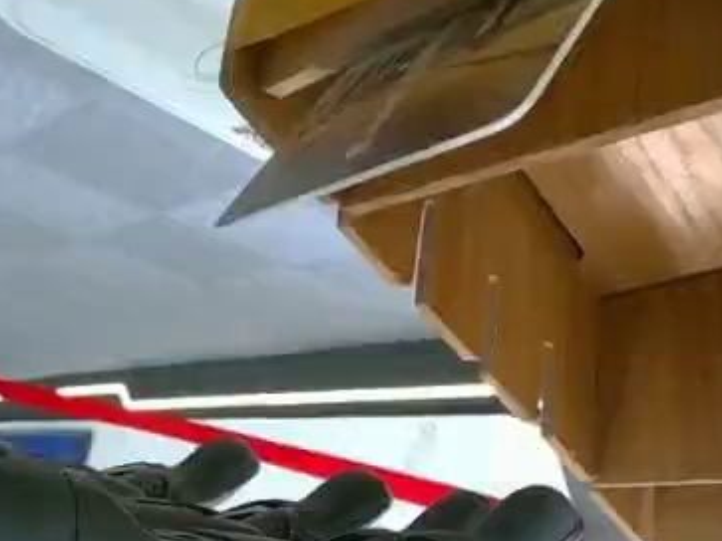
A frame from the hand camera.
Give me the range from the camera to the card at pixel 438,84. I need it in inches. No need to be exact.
roughly 4 in
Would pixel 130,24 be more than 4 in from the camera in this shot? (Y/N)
Y
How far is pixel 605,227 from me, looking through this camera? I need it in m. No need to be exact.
roughly 0.21 m
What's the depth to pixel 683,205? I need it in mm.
roughly 197 mm
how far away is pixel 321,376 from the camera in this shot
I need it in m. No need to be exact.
roughly 3.86 m
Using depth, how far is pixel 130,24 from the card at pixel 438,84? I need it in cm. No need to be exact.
roughly 12 cm
